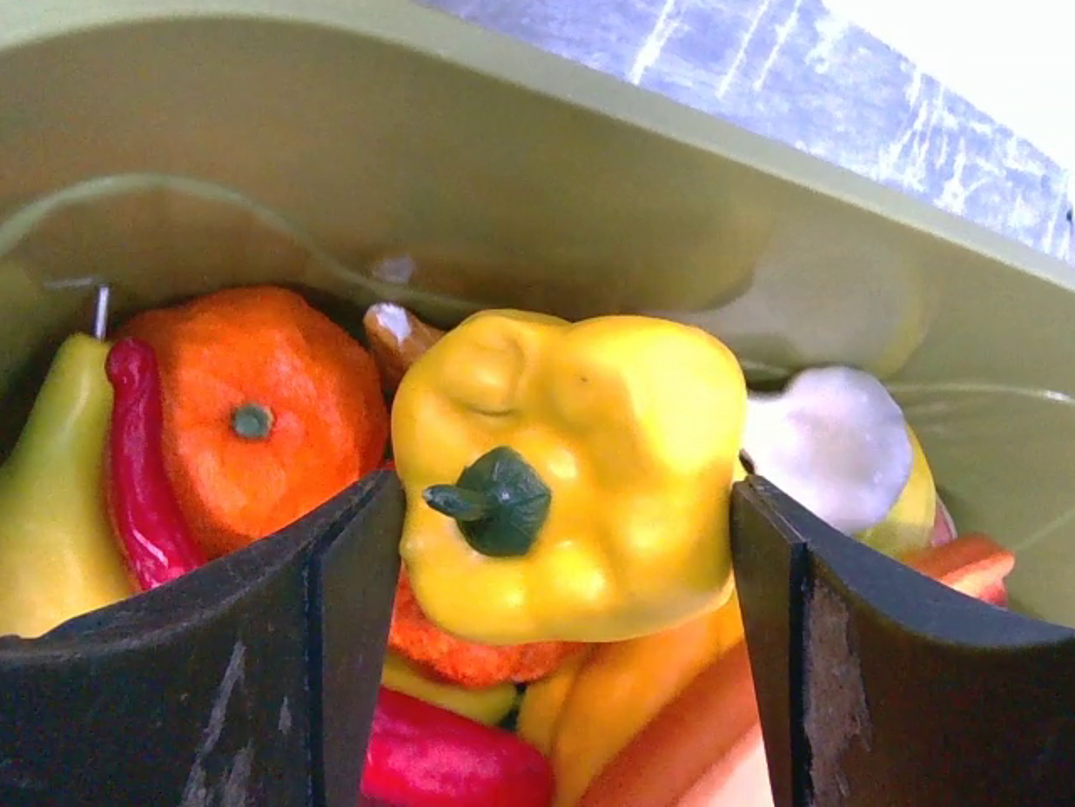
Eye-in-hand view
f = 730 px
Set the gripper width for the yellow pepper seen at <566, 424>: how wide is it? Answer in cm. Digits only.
6.5
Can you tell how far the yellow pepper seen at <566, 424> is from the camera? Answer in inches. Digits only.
5.5
